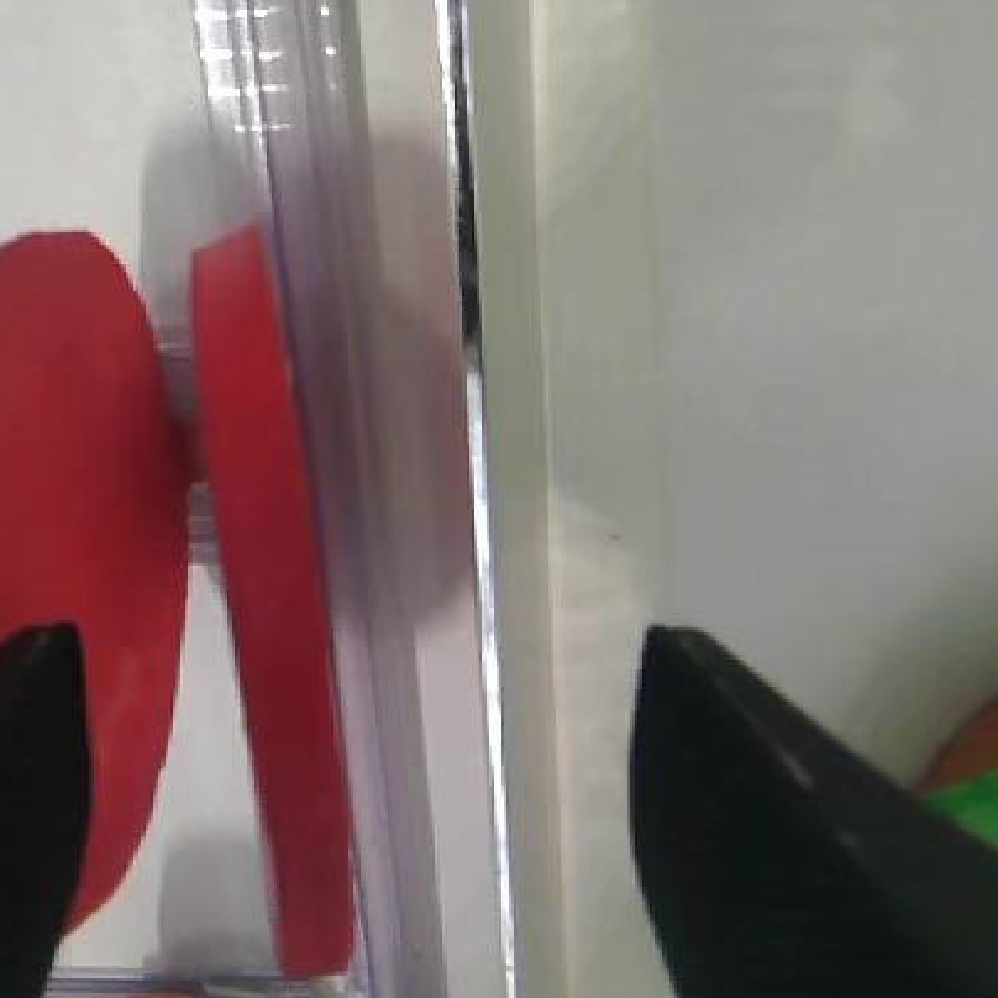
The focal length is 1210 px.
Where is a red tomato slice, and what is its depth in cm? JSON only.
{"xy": [258, 473], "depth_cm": 11.0}
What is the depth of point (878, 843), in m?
0.08
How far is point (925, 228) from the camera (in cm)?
16.4
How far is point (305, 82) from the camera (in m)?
0.17
